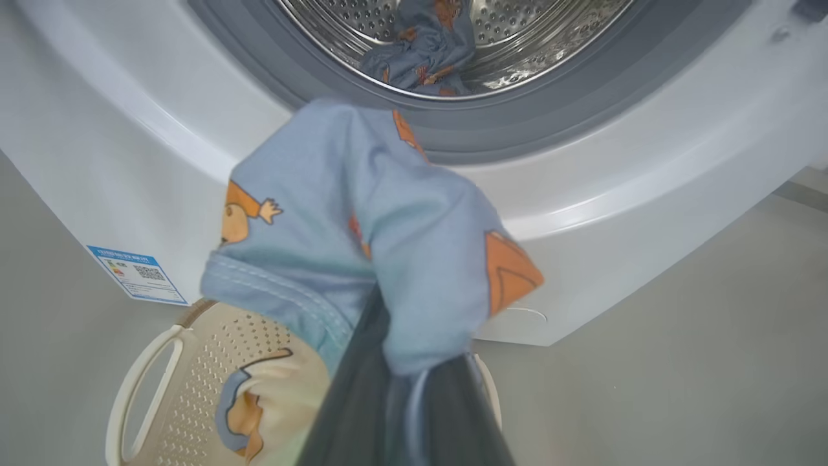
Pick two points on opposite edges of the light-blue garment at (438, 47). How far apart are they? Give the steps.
Physical size ≈ 13.3 cm
Opposite edges: (374, 47), (475, 47)
Size in pixels = 475 − 374 = 101 px
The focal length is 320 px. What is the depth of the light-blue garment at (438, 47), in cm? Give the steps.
Depth = focal length × physical size ÷ size in pixels = 320 × 13.3 ÷ 101 = 42.1 cm
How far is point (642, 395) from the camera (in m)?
0.482
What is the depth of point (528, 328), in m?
0.438
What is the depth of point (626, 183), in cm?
24.5
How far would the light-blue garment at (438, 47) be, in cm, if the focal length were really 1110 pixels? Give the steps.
Depth = focal length × physical size ÷ size in pixels = 1110 × 13.3 ÷ 101 = 146.2 cm
